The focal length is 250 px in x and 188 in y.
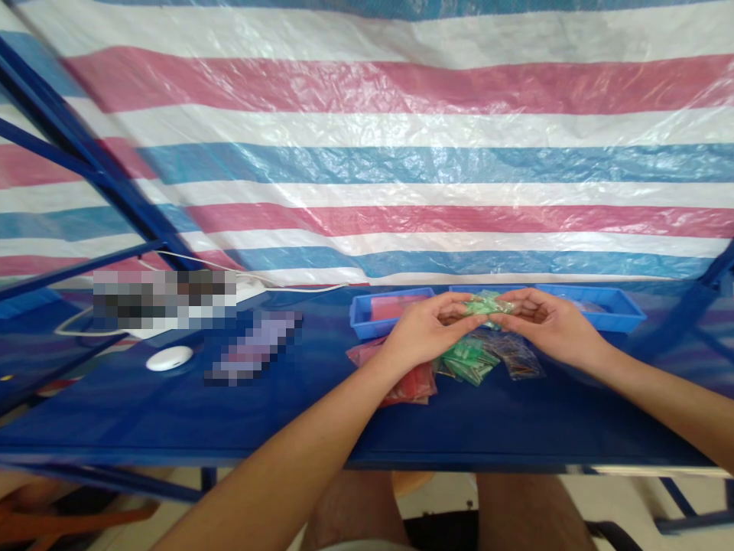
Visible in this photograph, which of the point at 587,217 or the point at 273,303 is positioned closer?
the point at 587,217

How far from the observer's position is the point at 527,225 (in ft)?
1.51

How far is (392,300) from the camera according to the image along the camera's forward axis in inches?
18.30

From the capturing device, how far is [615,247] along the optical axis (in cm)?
42.8

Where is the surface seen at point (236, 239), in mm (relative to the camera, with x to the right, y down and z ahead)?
(-278, -108, 660)

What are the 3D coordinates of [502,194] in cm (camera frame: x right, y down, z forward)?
(26.1, -21.3, 44.0)

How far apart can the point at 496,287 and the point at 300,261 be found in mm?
467

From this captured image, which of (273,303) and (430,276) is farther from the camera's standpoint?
(273,303)

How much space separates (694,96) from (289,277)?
88.0 centimetres

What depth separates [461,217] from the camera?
48.6 centimetres

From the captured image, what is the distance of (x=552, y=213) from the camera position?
0.44m

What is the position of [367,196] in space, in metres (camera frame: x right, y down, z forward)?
(0.006, -0.206, 0.507)

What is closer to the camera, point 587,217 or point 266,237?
point 587,217

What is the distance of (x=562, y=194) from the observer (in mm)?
416

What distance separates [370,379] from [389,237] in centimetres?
38.6

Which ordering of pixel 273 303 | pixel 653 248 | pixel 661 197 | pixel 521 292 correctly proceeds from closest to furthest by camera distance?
1. pixel 521 292
2. pixel 661 197
3. pixel 653 248
4. pixel 273 303

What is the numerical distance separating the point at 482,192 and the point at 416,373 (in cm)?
43.3

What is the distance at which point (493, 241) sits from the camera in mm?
504

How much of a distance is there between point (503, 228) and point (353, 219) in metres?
0.31

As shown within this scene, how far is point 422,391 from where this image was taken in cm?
28.8

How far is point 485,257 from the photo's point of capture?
52.8 centimetres

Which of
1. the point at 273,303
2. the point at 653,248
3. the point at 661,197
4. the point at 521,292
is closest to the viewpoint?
the point at 521,292

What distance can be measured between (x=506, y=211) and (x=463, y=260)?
0.16 meters
